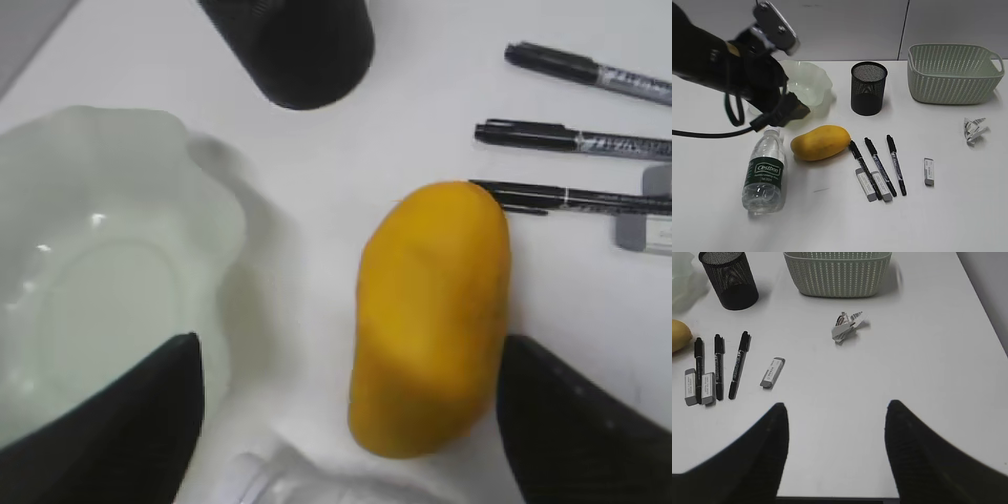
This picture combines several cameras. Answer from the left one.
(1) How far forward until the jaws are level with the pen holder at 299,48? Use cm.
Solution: 17.8 centimetres from the fingertips.
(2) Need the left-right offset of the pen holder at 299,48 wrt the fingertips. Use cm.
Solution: Estimate: 2.2 centimetres left.
